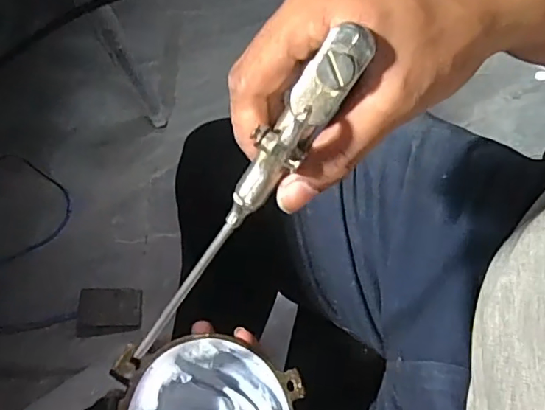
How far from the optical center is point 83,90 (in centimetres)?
114.3

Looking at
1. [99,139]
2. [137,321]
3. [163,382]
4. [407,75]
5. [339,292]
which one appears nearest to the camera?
[407,75]

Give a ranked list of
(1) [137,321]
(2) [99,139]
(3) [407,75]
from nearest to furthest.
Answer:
(3) [407,75] < (1) [137,321] < (2) [99,139]

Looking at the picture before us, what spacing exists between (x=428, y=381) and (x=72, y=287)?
2.527 feet

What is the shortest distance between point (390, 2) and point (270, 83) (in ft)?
0.186

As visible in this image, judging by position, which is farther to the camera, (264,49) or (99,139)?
(99,139)

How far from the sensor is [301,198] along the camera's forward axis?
21.7cm

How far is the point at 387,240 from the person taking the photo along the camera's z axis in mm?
398

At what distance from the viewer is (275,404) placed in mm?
317

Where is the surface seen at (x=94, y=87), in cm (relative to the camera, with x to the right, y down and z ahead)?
(-39.6, -26.1, 114.8)

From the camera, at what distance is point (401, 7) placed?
19.5cm

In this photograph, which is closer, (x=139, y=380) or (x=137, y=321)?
(x=139, y=380)

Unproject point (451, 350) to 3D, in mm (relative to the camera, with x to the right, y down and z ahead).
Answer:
(117, 96, 339)

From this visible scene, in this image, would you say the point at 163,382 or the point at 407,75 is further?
the point at 163,382

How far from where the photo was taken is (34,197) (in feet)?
3.357

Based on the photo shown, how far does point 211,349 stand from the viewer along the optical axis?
312mm

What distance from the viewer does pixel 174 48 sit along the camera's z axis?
1.213m

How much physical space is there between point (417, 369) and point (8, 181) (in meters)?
0.926

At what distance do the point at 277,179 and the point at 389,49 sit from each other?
0.068m

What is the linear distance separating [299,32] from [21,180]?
964 millimetres

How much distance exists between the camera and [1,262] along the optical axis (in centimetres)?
96.1

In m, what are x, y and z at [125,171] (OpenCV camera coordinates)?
(-0.303, -0.069, 1.064)

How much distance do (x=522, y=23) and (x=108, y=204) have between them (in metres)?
0.913
